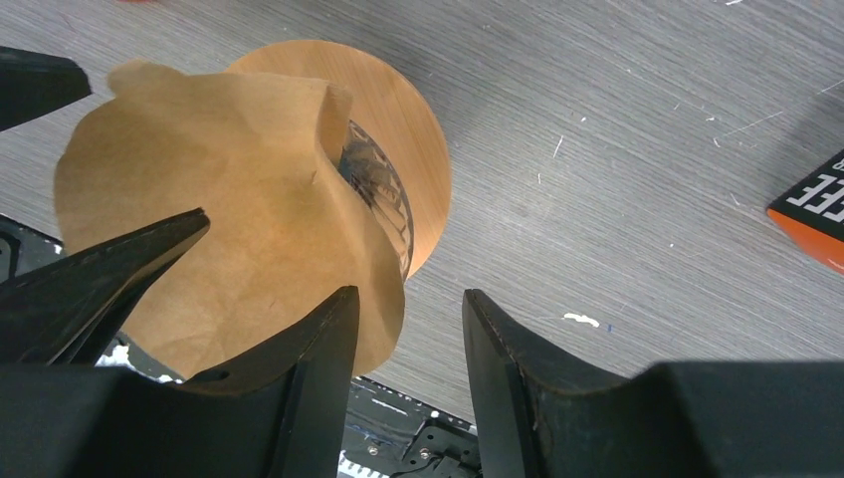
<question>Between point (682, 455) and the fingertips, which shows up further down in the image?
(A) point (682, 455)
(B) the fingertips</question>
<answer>(A)</answer>
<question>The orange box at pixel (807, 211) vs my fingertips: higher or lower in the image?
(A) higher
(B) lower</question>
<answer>(A)</answer>
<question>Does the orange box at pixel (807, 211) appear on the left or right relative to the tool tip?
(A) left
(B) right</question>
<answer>(B)</answer>
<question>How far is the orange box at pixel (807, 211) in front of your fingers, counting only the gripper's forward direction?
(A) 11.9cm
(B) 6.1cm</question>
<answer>(A)</answer>
